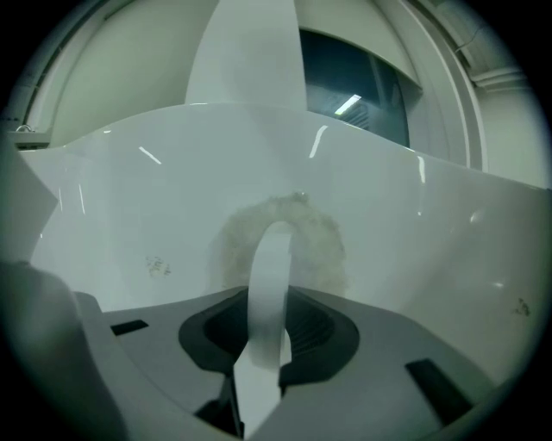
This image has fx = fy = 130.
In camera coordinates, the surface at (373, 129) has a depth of 74 centimeters.
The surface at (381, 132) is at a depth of 68 centimeters.
